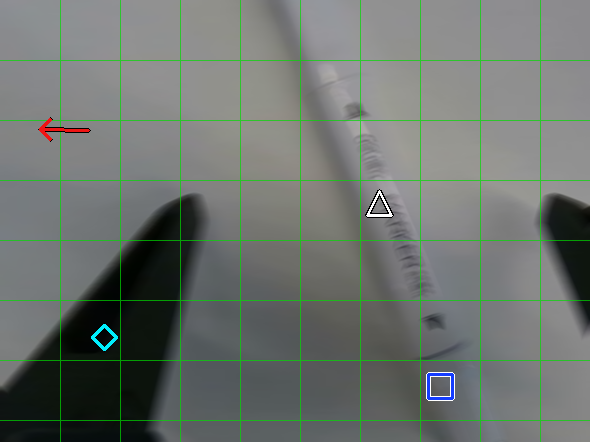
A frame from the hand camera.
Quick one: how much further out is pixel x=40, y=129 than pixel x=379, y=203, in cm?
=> Approx. 2.1 cm
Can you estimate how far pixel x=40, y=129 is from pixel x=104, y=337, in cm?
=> Approx. 8.8 cm
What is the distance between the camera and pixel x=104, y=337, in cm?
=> Approx. 8.3 cm
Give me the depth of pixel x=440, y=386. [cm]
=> Approx. 12.4 cm
